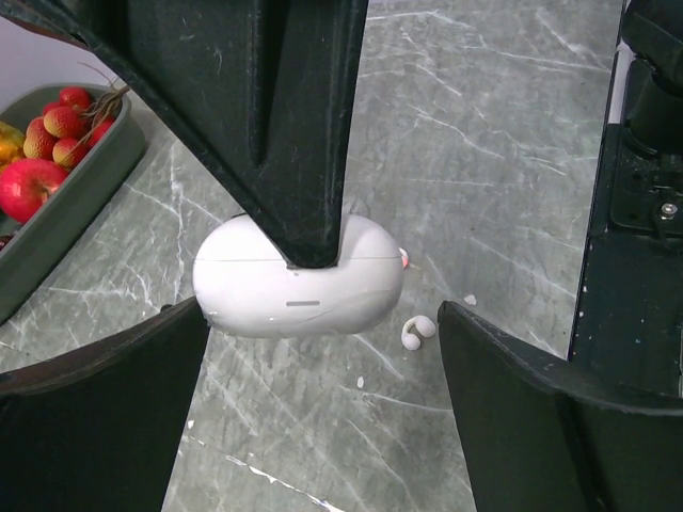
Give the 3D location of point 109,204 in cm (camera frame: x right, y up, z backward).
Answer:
(-28.6, 6.7, -51.3)

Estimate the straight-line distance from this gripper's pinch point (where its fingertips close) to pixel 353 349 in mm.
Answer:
190

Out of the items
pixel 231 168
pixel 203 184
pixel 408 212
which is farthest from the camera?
pixel 203 184

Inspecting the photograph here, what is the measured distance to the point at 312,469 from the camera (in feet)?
0.958

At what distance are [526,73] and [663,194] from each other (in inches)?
7.86

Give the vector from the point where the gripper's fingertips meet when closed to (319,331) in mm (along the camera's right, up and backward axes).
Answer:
(-1, -5, 18)

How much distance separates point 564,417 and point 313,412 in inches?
10.56

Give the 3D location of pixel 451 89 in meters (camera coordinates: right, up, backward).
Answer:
(0.123, 0.187, -0.457)

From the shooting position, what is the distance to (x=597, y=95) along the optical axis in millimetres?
399

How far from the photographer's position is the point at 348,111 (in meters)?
0.107

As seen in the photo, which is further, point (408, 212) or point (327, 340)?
point (408, 212)

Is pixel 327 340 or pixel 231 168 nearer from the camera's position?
pixel 231 168

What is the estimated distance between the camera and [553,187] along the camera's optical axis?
0.359m

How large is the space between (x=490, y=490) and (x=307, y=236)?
0.256 feet

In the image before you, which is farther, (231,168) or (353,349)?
(353,349)

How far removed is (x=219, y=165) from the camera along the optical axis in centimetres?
10.6

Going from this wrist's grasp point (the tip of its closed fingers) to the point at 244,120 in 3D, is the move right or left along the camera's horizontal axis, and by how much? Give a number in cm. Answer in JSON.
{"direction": "left", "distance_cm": 1.8}

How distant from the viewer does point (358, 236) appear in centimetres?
12.8

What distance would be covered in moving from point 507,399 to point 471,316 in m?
0.039

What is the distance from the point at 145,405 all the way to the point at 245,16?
0.097 metres

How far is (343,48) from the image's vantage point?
100 mm

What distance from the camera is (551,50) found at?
44.7cm

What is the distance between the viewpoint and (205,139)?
10.4 centimetres

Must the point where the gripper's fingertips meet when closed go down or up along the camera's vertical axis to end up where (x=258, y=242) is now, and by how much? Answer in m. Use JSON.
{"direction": "up", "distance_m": 0.022}

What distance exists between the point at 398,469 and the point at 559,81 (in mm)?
397

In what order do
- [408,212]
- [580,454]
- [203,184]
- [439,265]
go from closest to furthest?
[580,454] < [439,265] < [408,212] < [203,184]

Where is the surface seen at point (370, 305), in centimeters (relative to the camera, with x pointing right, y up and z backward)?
(0.9, -1.4, -12.9)
